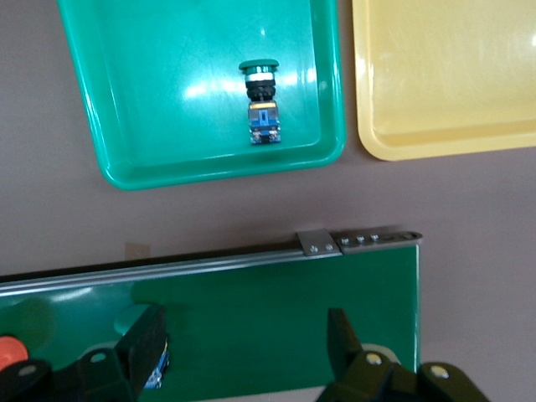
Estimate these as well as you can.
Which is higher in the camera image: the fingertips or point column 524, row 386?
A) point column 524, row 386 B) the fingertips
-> B
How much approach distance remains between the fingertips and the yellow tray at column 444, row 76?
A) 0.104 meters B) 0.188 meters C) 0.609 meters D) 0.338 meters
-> B
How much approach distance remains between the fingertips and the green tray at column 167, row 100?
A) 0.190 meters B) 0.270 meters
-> A
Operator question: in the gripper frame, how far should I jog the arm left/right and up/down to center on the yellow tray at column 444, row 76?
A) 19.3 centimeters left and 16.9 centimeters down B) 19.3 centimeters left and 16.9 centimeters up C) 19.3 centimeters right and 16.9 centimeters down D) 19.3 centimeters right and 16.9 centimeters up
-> D
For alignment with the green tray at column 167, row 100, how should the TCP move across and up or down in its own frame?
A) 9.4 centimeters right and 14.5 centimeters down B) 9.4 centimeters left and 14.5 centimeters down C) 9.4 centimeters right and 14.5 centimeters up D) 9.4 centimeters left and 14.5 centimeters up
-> D
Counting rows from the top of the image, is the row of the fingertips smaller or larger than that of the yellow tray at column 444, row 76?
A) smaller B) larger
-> B
